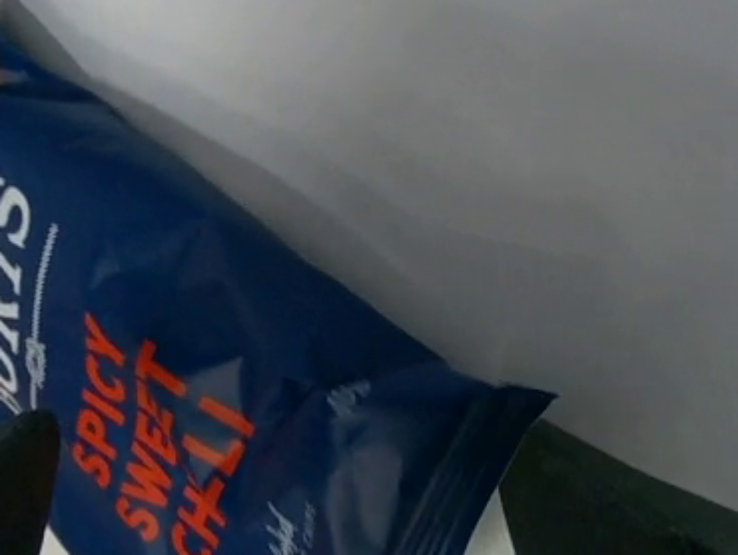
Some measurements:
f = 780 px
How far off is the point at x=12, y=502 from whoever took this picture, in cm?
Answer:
11.6 centimeters.
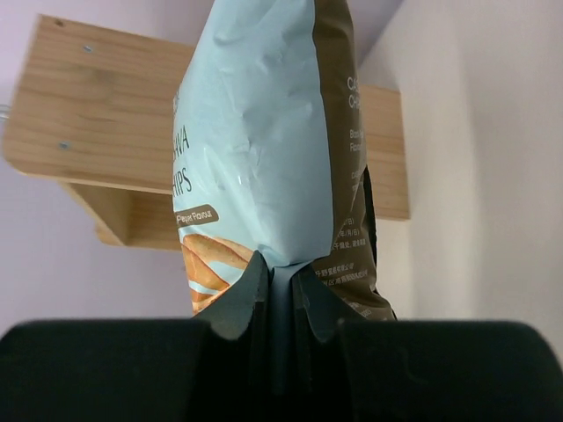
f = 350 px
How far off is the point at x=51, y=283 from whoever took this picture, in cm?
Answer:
79.8 centimeters.
